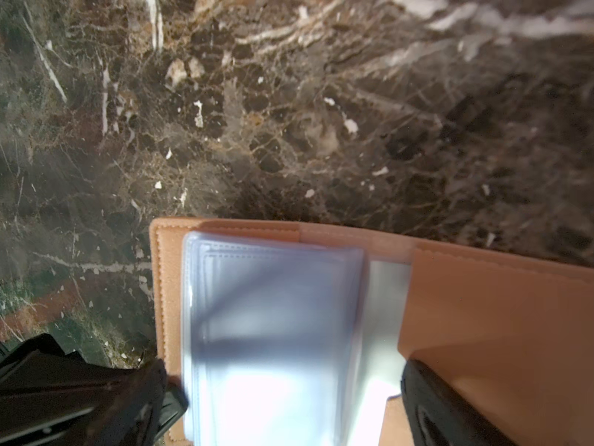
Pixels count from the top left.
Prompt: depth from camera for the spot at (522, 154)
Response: 0.079 meters

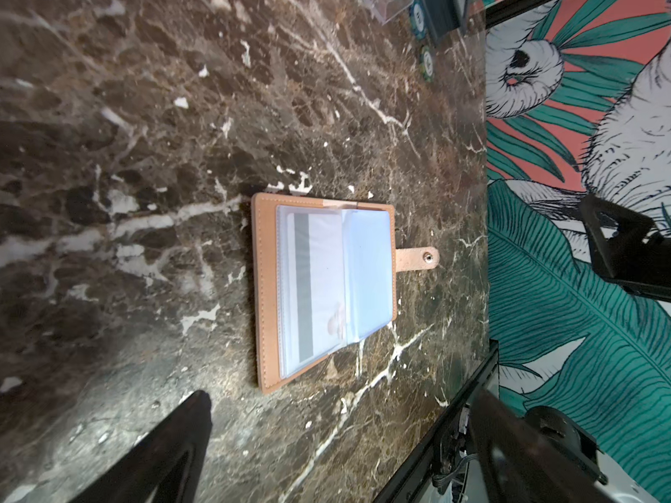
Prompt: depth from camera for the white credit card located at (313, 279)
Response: 0.185 meters

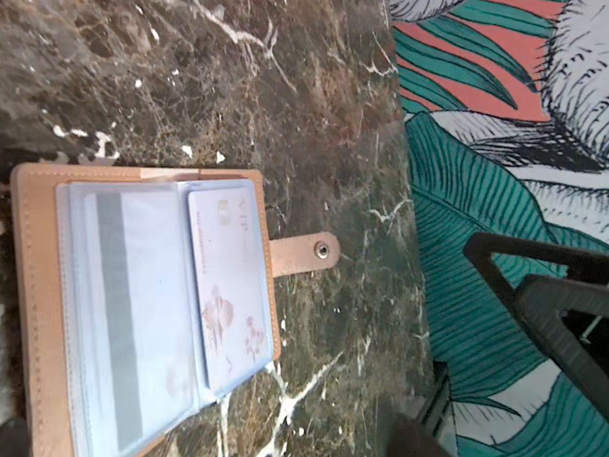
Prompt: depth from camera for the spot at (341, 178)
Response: 0.407 meters

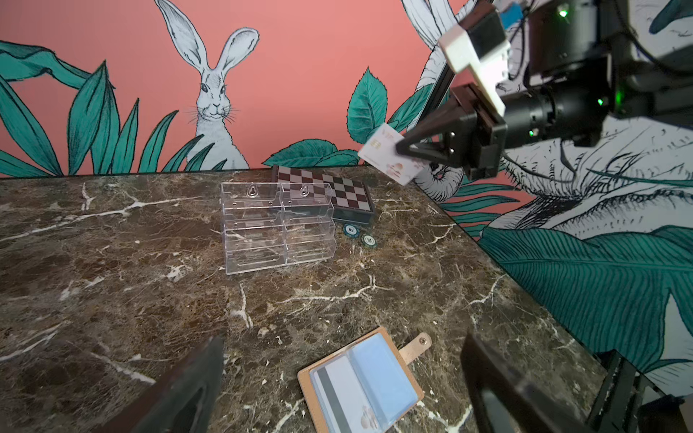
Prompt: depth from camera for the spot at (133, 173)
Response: 0.510 meters

